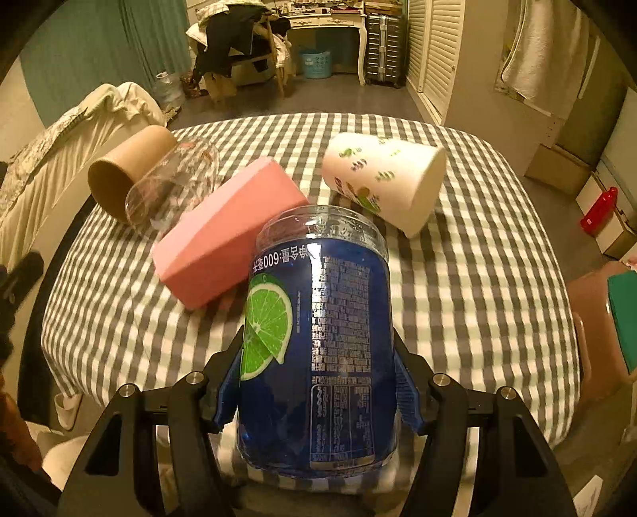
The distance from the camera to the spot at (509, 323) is one hundred thirty-three millimetres.
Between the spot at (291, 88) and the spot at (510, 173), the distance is two thousand eighteen millimetres.
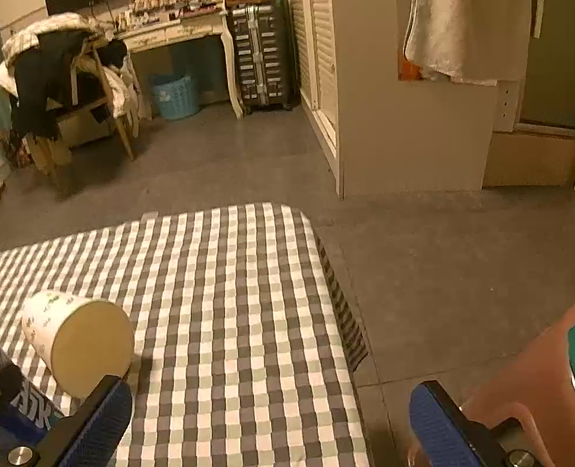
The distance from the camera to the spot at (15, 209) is one thousand six hundred thirty-eight millimetres.
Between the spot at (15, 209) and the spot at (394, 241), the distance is one thousand nine hundred forty-seven millimetres.
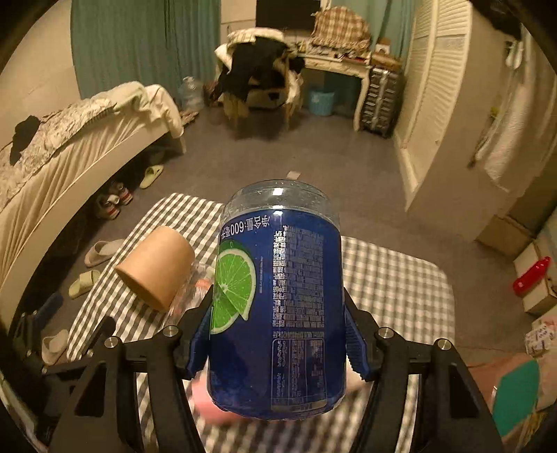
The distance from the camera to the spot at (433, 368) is fifty millimetres.
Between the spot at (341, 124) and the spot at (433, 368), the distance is two thousand two hundred forty-six millimetres.
